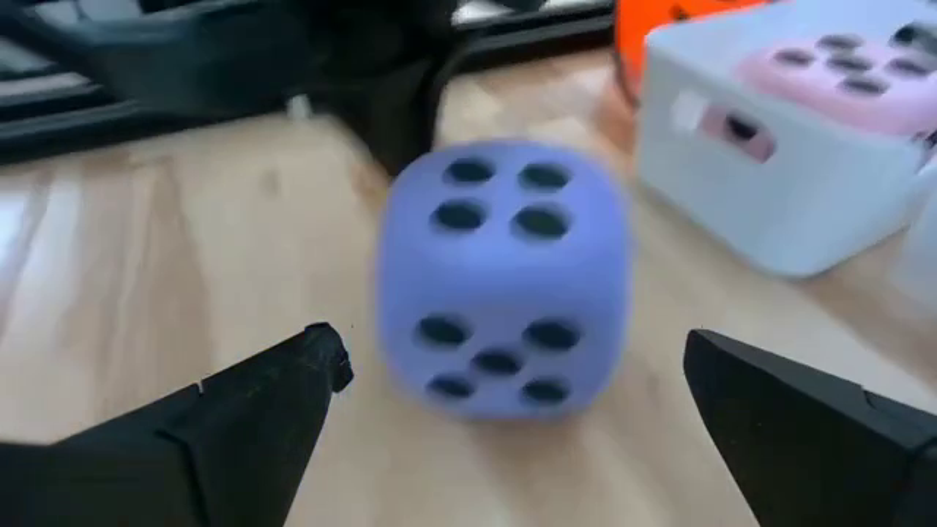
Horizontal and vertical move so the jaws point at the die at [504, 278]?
1mm left; 9mm up.
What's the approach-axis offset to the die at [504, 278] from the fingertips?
~18mm.
